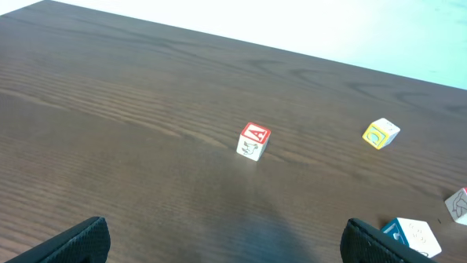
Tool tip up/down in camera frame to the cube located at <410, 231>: down
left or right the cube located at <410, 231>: right
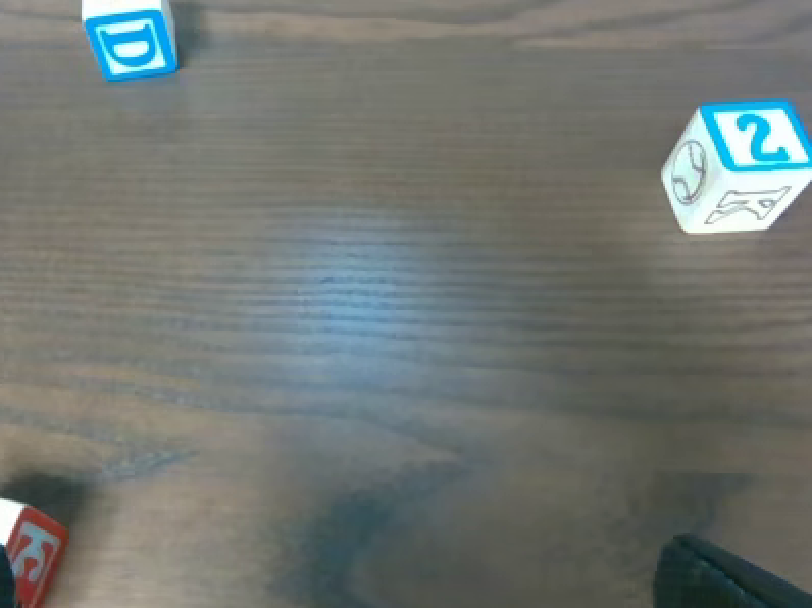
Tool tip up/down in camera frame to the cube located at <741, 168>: up
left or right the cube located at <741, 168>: right
